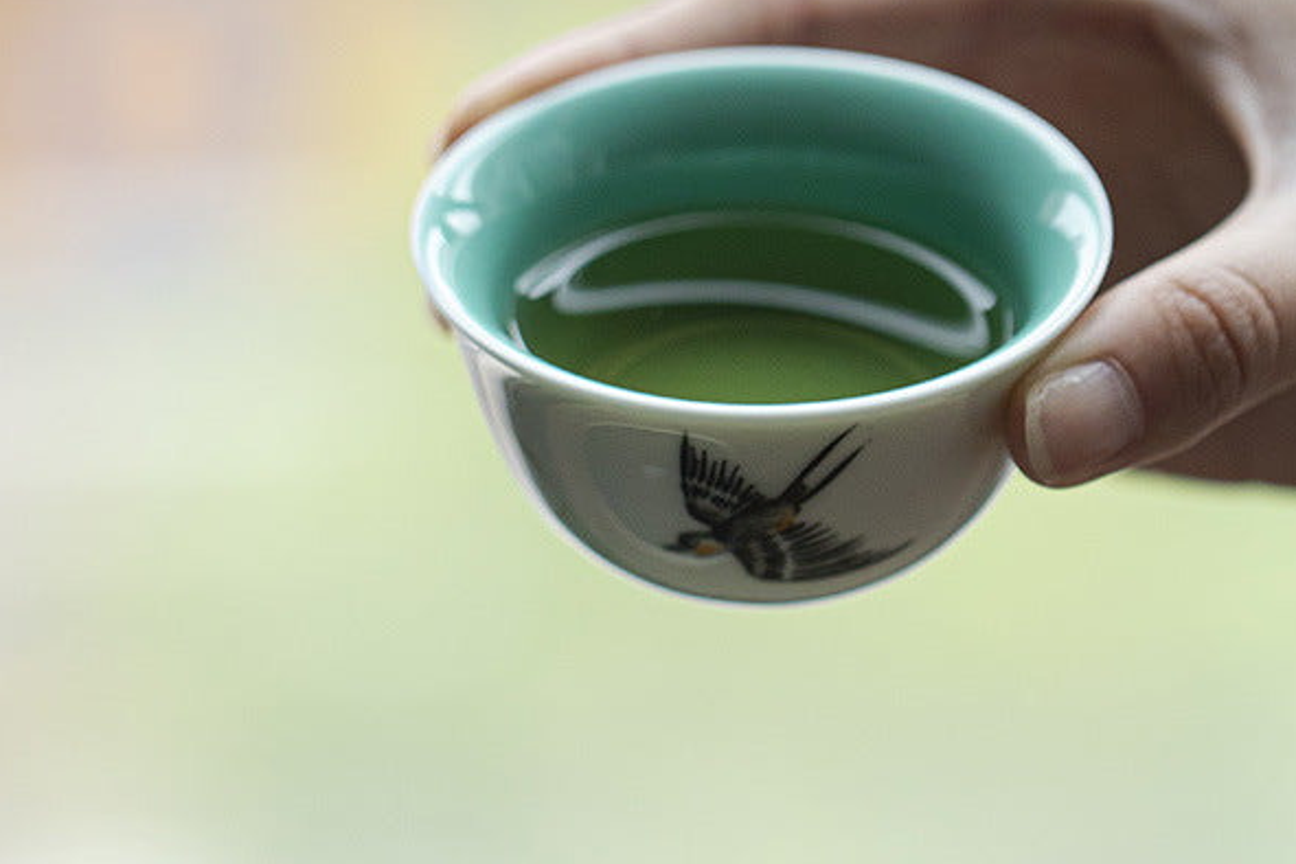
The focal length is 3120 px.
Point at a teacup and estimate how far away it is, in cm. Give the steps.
Location: (755, 319)
Edge pixels: (446, 319), (1097, 286)
Size in pixels = √((1097 − 446)² + (319 − 286)²) = 652 px
Actual size ≈ 6.7 cm
Depth = focal length × actual size / size in pixels = 3120 × 6.7 / 652 = 32.1 cm
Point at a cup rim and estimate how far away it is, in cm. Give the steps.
Location: (759, 408)
Edge pixels: (411, 231), (1108, 244)
Size in pixels = √((1108 − 411)² + (244 − 231)²) = 697 px
Actual size ≈ 6.7 cm
Depth = focal length × actual size / size in pixels = 3120 × 6.7 / 697 = 30.0 cm
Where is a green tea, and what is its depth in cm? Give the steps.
Location: (755, 308)
Edge pixels: (514, 308), (1009, 316)
Size in pixels = √((1009 − 514)² + (316 − 308)²) = 495 px
Actual size ≈ 5.2 cm
Depth = focal length × actual size / size in pixels = 3120 × 5.2 / 495 = 32.8 cm
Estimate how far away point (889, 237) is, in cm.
33.4
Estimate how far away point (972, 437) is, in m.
0.295
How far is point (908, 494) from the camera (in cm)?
29.6
